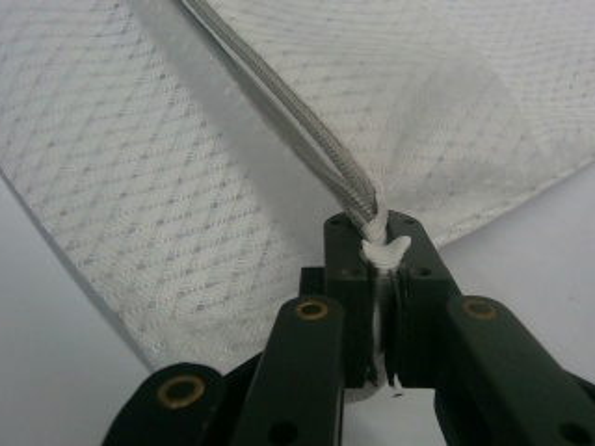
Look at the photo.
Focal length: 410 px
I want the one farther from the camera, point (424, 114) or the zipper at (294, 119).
Point (424, 114)

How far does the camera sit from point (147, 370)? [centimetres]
11.7 cm

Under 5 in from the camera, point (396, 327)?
Yes

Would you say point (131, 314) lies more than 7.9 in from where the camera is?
No

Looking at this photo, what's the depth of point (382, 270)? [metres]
0.079 m

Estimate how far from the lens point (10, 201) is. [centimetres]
14.0 cm

